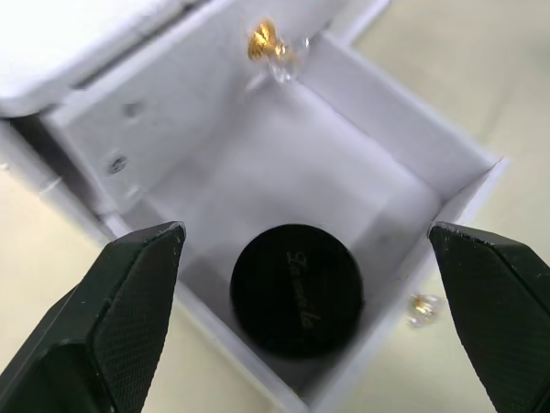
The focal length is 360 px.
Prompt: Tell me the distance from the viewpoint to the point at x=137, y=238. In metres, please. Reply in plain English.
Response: The camera is separated from the point at x=137, y=238 by 0.082 metres.

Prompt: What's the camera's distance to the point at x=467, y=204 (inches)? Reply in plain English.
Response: The camera sees the point at x=467, y=204 at a depth of 6.0 inches.

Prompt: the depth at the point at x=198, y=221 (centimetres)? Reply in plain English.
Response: Along the camera's viewing axis, the point at x=198, y=221 is 18.5 centimetres out.

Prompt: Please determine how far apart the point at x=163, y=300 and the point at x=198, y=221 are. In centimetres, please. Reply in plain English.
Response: As the crow flies, the point at x=163, y=300 to the point at x=198, y=221 is 10.3 centimetres.

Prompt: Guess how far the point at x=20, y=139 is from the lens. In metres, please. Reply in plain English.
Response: The point at x=20, y=139 sits 0.088 metres from the camera.

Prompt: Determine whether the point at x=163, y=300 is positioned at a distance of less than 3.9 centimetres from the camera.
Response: no

